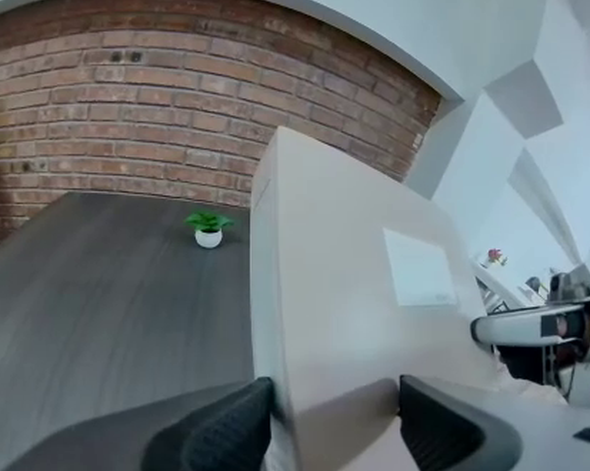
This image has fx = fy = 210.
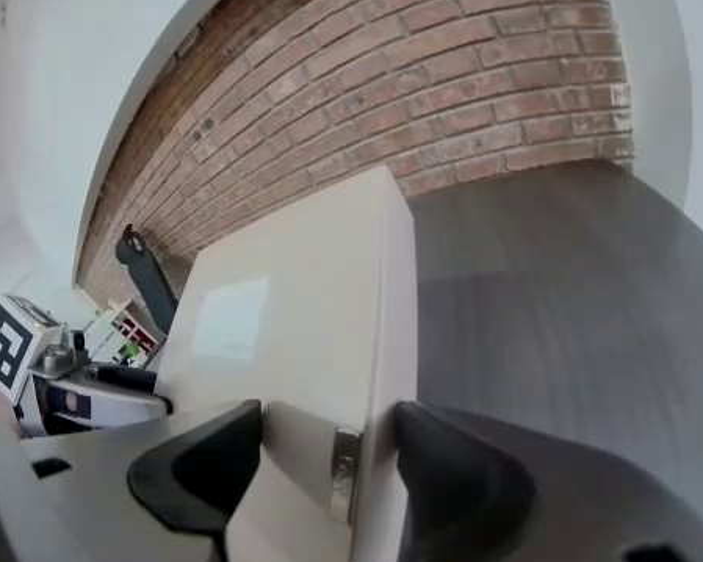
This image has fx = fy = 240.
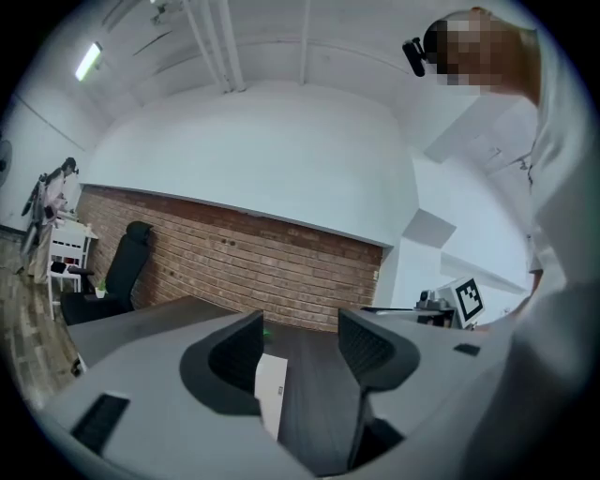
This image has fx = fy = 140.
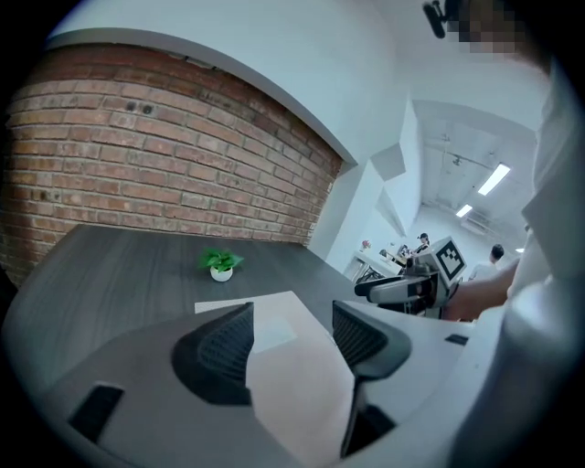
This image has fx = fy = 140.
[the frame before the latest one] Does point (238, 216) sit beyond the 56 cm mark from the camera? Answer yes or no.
yes

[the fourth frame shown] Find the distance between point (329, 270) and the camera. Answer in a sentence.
From the lens, point (329, 270) is about 73.5 cm away.

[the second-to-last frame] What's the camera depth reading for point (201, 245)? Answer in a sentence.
Point (201, 245) has a depth from the camera of 90.4 cm.

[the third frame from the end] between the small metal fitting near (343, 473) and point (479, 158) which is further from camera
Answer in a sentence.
Between point (479, 158) and the small metal fitting near (343, 473), the one that lies farther from the camera is point (479, 158).

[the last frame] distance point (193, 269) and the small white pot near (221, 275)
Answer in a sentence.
The real-world distance between point (193, 269) and the small white pot near (221, 275) is approximately 10.3 cm.

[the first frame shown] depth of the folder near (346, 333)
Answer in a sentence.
The range from the camera to the folder near (346, 333) is 8.5 cm.

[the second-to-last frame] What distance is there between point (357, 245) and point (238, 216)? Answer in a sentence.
The distance from point (357, 245) to point (238, 216) is 87.5 cm.

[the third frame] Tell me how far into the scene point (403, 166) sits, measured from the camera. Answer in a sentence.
The distance from the camera to point (403, 166) comes out to 84.2 cm.

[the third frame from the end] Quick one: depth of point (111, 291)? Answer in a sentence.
The distance from the camera to point (111, 291) is 181.9 cm.

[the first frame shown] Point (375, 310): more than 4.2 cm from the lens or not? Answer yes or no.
yes

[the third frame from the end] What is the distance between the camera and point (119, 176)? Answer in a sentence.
Point (119, 176) appears at a camera distance of 76.3 cm.

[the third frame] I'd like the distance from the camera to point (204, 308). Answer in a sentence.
By my estimate, point (204, 308) is 72.0 cm from the camera.

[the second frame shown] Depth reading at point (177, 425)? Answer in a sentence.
Point (177, 425) has a depth from the camera of 5.3 cm.

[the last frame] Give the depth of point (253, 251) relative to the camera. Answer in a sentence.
Relative to the camera, point (253, 251) sits at a depth of 60.7 cm.

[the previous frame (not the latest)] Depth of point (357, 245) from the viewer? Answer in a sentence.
In camera coordinates, point (357, 245) has a depth of 96.4 cm.

